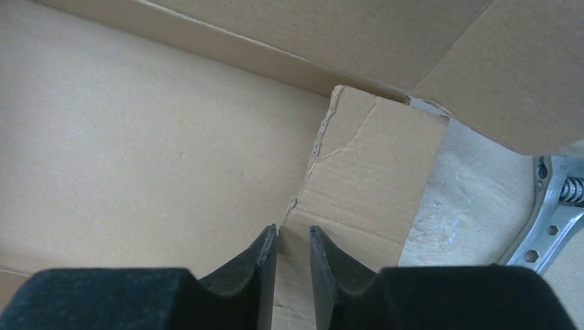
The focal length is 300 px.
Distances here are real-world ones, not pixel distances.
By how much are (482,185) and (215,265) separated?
0.195 meters

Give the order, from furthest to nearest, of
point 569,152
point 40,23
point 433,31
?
point 40,23 → point 569,152 → point 433,31

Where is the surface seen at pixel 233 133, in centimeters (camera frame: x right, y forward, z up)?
(-4.5, 20.9, 2.5)

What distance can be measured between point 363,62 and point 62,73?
22.1cm

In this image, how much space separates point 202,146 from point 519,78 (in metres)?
0.182

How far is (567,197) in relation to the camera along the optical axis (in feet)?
0.588

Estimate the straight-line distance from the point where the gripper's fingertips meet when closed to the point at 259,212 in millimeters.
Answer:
69

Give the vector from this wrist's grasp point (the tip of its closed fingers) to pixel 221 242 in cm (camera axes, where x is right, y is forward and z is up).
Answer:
(-5.4, 7.0, -2.7)

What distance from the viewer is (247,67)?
19.2 cm

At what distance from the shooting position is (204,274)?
0.726 ft

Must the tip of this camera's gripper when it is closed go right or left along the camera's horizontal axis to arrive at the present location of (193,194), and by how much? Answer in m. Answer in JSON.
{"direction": "left", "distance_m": 0.074}

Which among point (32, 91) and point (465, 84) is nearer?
point (465, 84)

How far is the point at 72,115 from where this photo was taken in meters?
0.220

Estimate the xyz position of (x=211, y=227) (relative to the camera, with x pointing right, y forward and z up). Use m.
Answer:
(-0.063, 0.217, -0.043)

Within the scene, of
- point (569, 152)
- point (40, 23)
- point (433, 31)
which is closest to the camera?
point (433, 31)

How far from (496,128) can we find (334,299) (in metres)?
0.107

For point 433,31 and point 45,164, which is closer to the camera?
point 433,31

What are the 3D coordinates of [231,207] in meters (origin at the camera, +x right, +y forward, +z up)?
(-0.047, 0.214, -0.027)

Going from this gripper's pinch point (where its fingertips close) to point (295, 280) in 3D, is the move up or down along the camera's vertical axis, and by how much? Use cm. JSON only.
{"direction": "down", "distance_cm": 2.8}

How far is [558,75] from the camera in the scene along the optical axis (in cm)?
9.9

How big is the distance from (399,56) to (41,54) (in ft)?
0.823

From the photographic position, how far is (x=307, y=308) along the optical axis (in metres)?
0.148

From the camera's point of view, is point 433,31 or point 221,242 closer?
point 433,31

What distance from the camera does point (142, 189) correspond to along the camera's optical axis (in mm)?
220

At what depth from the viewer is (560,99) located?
4.12 inches

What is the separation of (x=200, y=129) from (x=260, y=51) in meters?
0.088

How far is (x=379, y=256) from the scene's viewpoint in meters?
0.146
